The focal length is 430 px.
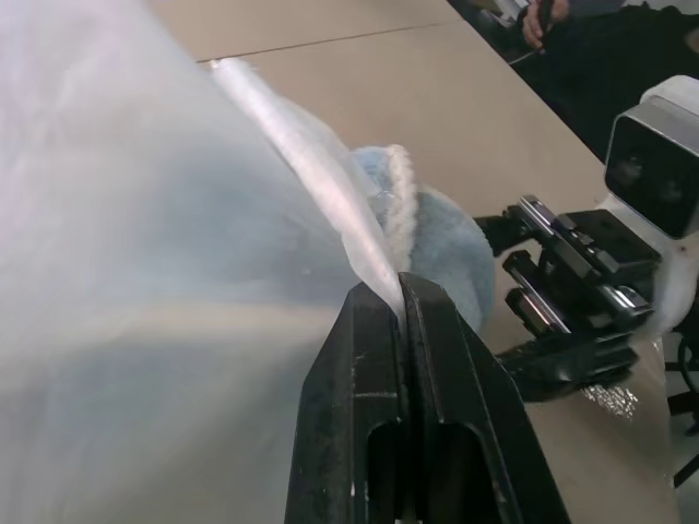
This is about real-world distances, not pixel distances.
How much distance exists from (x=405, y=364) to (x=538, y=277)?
0.447 feet

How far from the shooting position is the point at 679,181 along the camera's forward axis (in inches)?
5.69

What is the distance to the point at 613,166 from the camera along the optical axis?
0.166 metres

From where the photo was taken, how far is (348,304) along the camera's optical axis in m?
0.078

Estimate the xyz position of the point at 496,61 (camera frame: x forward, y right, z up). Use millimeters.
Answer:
(565, 194, 268)

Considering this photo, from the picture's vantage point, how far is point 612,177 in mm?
168

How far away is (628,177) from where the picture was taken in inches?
6.33

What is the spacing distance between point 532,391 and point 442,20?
1.719ft

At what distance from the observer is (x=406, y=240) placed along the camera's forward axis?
11.6 cm

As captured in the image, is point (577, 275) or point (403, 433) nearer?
point (403, 433)

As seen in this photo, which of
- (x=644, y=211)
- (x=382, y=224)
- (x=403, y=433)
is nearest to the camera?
(x=403, y=433)

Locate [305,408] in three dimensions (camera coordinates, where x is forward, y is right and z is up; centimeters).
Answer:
(6.2, -0.6, -2.1)

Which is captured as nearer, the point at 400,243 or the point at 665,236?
the point at 400,243

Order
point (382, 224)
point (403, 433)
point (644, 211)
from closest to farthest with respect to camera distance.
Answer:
point (403, 433) < point (382, 224) < point (644, 211)

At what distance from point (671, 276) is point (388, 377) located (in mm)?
159

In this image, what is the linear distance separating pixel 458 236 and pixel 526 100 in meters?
0.484

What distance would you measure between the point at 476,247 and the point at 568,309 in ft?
0.183

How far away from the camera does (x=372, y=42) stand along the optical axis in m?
0.381

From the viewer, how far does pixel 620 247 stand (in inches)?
6.51

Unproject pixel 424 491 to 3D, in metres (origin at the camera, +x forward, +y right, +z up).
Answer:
(0.061, 0.011, -0.033)

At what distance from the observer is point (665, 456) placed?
0.911ft

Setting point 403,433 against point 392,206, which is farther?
point 392,206
